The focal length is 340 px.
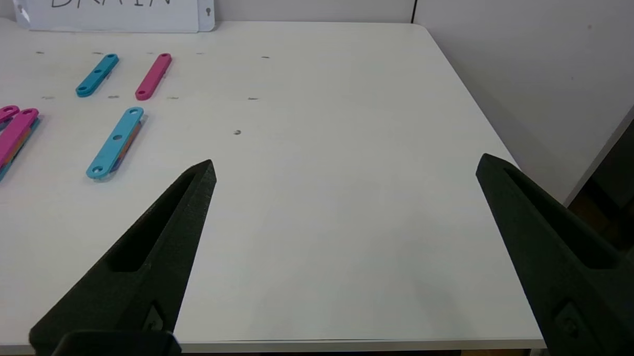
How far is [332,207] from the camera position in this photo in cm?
30.6

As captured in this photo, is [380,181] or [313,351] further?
[380,181]

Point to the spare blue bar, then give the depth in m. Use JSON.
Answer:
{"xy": [97, 74], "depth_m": 0.469}

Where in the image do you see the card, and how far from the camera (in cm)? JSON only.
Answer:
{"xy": [113, 7], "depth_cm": 59.6}

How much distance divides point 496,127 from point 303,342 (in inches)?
19.85

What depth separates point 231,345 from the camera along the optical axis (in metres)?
0.22

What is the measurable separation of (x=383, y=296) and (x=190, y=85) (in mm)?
378

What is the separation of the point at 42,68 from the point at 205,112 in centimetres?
29.2

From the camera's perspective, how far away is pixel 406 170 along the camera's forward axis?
342 millimetres

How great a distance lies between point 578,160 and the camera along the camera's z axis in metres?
0.47

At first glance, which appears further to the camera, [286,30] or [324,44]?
[286,30]

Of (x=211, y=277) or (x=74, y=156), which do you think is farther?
(x=74, y=156)

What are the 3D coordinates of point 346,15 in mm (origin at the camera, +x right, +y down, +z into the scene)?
(57, -312, 654)

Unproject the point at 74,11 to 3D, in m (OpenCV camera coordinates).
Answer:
(-0.424, -0.291, 0.597)

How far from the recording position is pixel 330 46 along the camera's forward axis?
1.884 feet

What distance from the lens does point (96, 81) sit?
0.46m

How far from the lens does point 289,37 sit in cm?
59.8

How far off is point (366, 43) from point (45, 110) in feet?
1.55

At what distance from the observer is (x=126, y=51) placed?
54.9 cm
